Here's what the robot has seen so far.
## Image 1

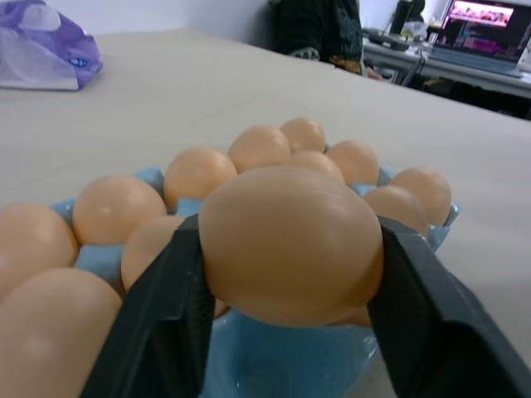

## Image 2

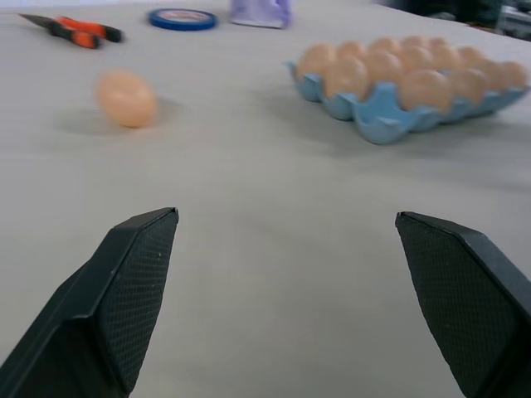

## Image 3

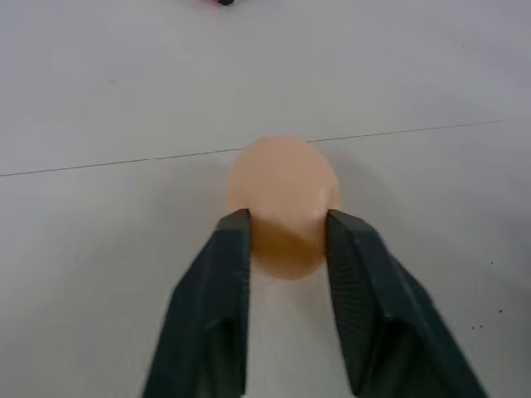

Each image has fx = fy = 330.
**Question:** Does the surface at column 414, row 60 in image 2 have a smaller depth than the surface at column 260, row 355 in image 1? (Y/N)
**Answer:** N.

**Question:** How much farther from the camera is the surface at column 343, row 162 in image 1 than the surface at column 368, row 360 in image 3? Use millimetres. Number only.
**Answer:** 165

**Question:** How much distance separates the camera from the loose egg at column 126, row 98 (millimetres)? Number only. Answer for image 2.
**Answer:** 247

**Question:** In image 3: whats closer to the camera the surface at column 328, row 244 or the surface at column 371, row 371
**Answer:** surface at column 371, row 371

